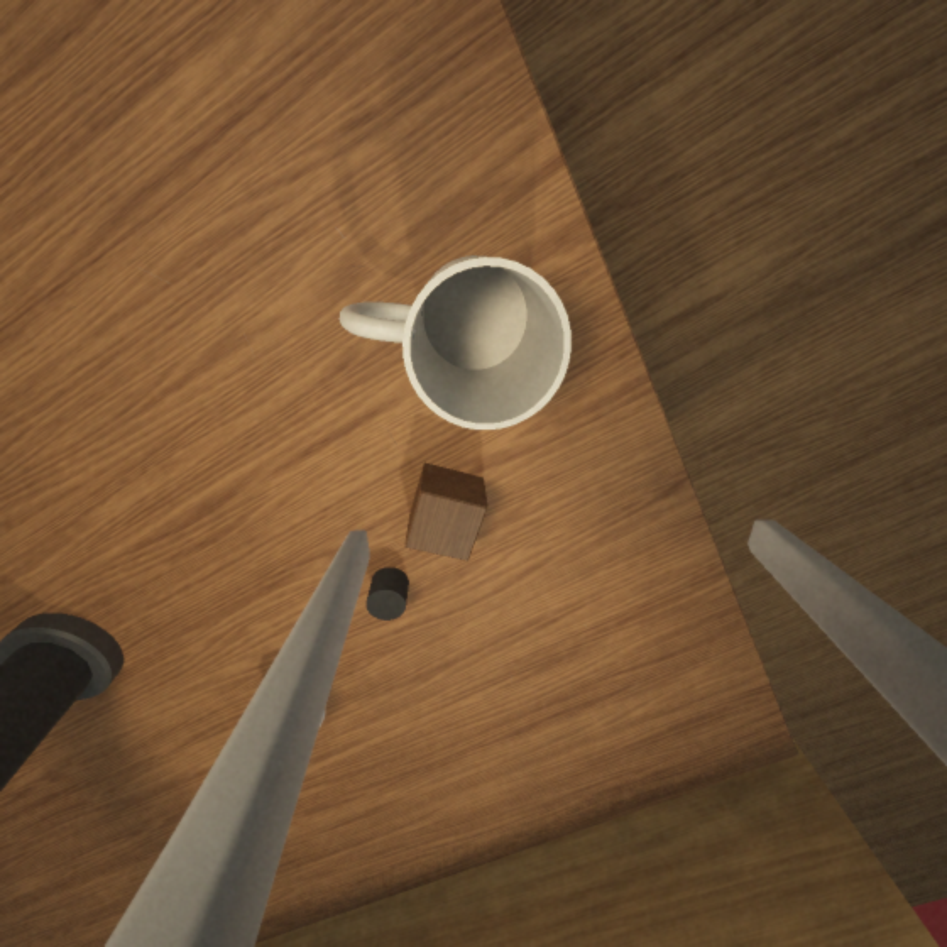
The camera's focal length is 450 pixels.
- the block forward separation from the fingertips along the approach axis: 7.4 in
- gripper aim correction toward the cap: left: 3.2 in and down: 7.7 in
- TCP lateral offset to the block: left: 1.3 in
- forward reach from the fingertips to pixel (14,416): 9.0 in
- pixel (247,591) left/right of gripper: left
- jaw tips to the mug forward along the gripper's axis: 9.2 in
- remaining end effector advance to the cap: 8.0 in
- fingertip-to-pixel (195,26) displacement: left: 6.1 in, up: 6.0 in and forward: 9.3 in
